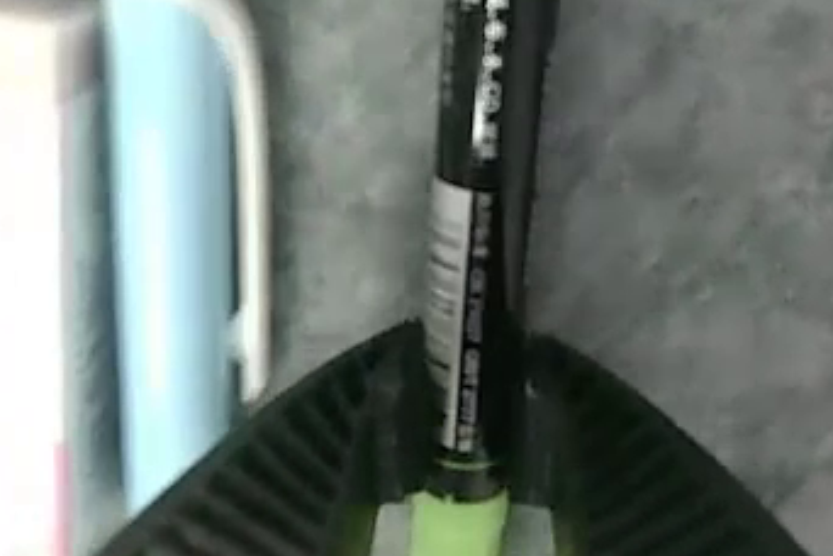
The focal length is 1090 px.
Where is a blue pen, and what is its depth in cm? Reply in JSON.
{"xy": [176, 169], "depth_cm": 10.2}
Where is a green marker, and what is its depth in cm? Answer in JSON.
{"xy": [510, 47], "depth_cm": 9.8}
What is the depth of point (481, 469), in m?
0.115
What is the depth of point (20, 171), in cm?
9.7
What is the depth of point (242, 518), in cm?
9.5
